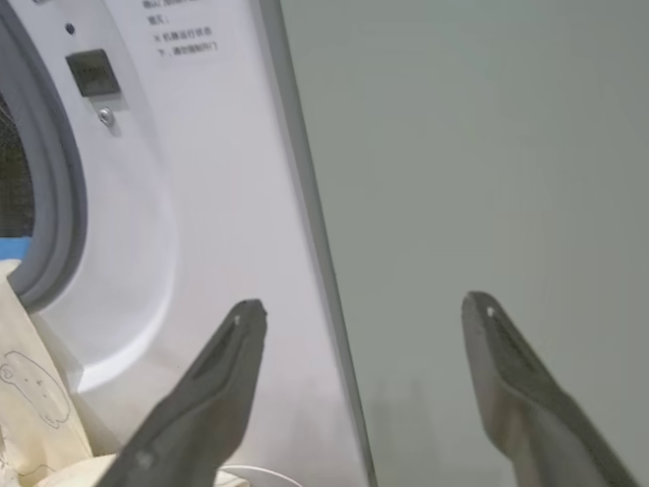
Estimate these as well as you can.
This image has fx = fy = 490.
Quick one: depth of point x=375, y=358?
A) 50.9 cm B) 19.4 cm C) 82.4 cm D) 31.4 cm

D

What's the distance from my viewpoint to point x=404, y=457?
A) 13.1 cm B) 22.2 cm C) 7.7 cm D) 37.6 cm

D

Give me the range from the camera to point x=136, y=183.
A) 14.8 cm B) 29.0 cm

B

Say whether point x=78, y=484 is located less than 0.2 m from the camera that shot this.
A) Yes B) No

B

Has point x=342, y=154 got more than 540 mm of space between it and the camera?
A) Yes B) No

B

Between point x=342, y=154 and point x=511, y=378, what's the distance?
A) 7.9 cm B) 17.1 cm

B

